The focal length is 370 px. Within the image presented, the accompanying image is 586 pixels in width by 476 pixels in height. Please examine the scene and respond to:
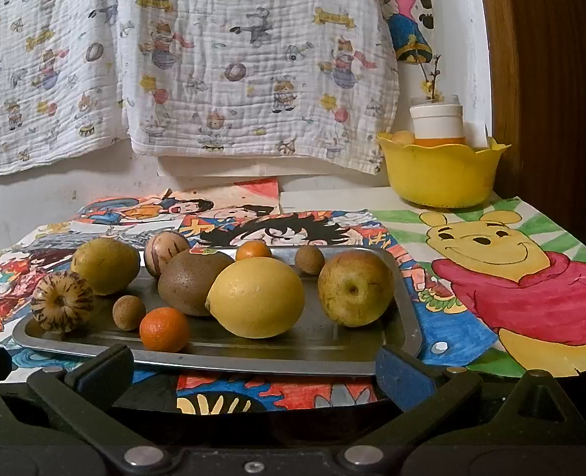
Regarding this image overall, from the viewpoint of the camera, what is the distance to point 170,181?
0.667 meters

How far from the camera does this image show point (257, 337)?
236 millimetres

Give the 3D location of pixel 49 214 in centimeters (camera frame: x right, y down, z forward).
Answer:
(-51.3, -5.7, 67.6)

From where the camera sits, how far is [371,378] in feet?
0.662

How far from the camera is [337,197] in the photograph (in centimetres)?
62.7

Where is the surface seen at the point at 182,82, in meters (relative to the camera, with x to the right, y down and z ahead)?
(-0.179, -0.265, 0.574)

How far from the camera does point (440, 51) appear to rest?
597 mm

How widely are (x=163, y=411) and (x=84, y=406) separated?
13.5cm

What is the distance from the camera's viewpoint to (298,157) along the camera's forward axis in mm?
636

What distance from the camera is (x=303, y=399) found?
192 millimetres

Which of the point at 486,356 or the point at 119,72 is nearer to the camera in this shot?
the point at 486,356

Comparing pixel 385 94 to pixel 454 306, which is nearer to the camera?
pixel 454 306

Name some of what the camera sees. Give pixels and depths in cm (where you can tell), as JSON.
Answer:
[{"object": "yellow bowl", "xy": [441, 170], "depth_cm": 48.1}, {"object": "metal tray", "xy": [300, 353]}, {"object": "yellow lemon", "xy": [256, 297], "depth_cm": 22.9}, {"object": "white jar", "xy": [437, 121], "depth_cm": 49.6}, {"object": "brown kiwi", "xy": [192, 282], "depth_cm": 26.3}]

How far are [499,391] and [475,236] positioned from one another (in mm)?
394

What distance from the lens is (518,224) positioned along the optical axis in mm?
442

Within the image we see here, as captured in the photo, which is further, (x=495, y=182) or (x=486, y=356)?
(x=495, y=182)

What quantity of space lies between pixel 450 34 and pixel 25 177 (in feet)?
2.961

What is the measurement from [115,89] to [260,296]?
560 mm
